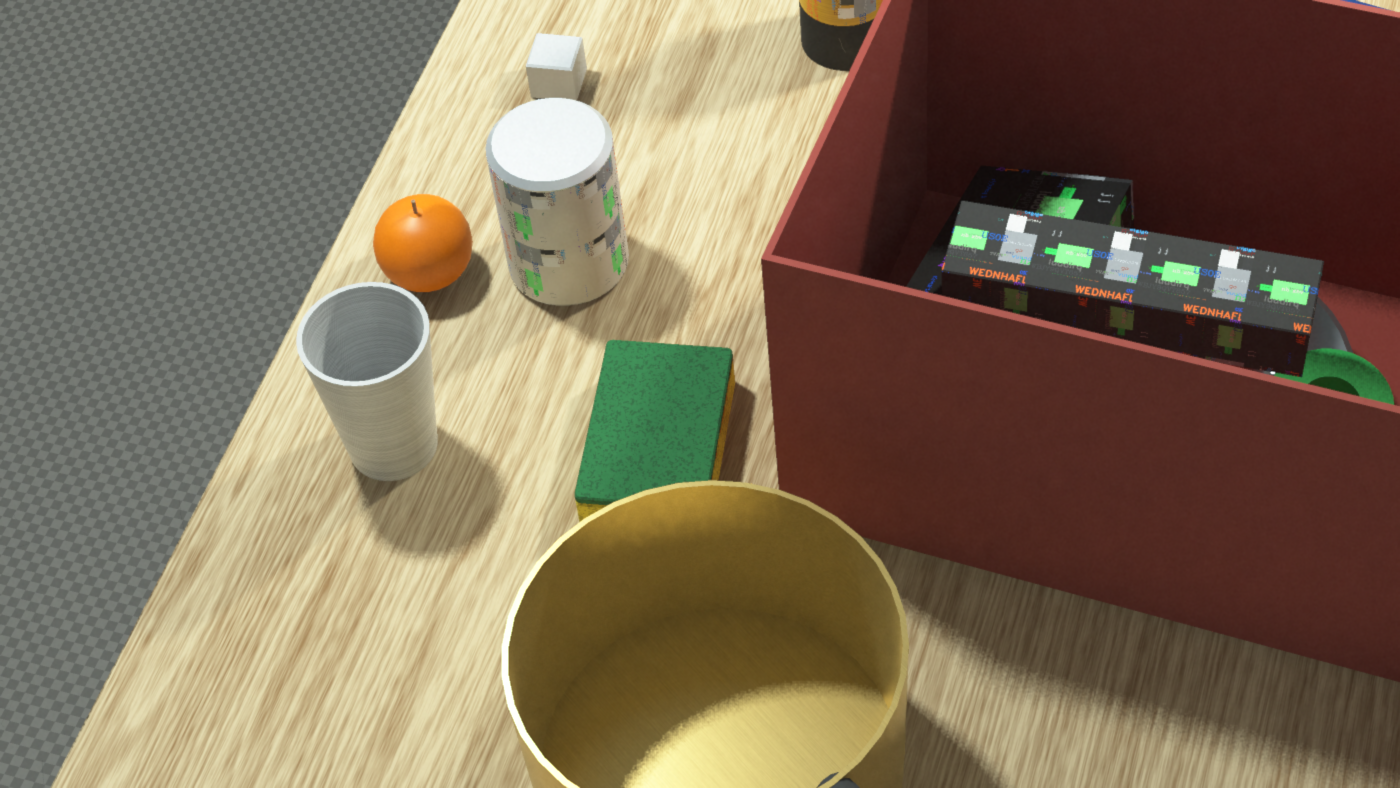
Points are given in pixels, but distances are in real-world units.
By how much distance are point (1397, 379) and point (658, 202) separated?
457 mm

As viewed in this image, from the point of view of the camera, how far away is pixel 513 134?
4.859 ft

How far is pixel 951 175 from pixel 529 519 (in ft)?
1.115

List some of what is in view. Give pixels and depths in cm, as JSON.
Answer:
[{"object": "cup", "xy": [370, 348], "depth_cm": 146.0}, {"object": "cube", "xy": [556, 66], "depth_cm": 162.5}]

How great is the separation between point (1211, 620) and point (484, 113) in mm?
585

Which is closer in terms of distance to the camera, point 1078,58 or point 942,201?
point 1078,58

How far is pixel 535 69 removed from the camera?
1.630 meters

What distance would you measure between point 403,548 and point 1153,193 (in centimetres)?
48.4

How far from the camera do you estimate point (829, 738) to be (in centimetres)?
134.2

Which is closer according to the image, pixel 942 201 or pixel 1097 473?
pixel 1097 473

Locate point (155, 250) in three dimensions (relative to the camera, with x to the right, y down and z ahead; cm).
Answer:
(-57.6, -15.2, 270.4)

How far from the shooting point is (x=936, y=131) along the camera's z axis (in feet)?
5.018

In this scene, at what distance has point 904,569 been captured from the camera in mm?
1409

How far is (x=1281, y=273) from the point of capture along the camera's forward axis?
132.9 cm

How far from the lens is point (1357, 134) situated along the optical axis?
1.407 metres

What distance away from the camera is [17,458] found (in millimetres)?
2545

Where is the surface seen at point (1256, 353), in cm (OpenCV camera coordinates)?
(29.1, -2.1, 133.4)

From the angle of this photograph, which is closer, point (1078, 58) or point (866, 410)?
point (866, 410)
